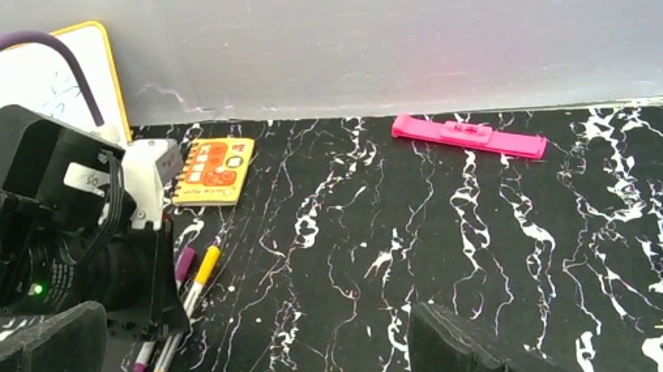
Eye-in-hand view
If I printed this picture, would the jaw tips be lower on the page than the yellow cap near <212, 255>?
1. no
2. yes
2
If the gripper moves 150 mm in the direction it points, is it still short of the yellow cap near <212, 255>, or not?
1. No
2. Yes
2
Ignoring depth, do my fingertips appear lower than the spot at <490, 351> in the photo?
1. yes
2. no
2
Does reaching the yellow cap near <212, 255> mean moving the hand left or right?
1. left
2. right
1
